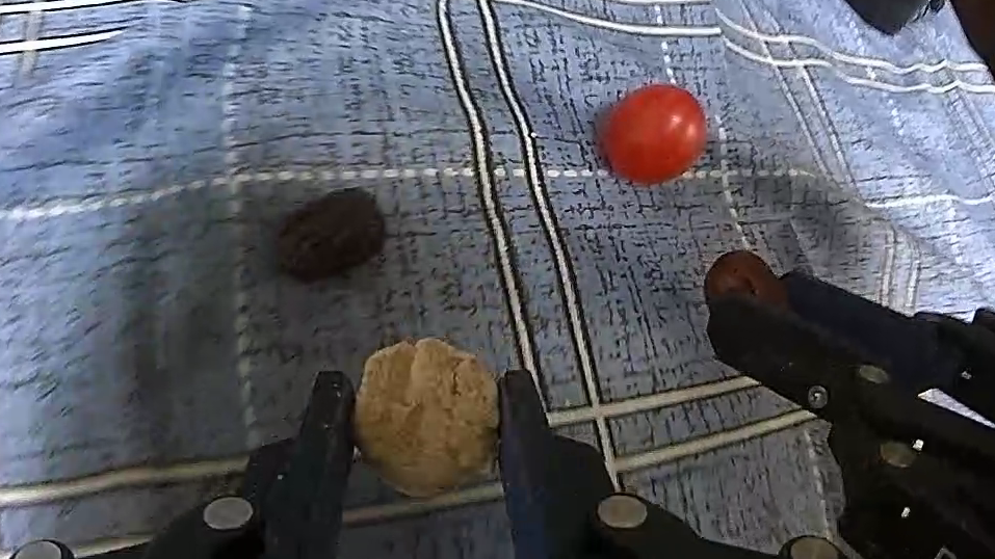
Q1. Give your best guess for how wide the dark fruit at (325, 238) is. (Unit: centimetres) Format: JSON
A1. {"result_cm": 1.8}

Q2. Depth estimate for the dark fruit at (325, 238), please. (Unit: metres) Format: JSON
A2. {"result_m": 0.147}

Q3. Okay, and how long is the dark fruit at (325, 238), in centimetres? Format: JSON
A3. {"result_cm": 2.7}

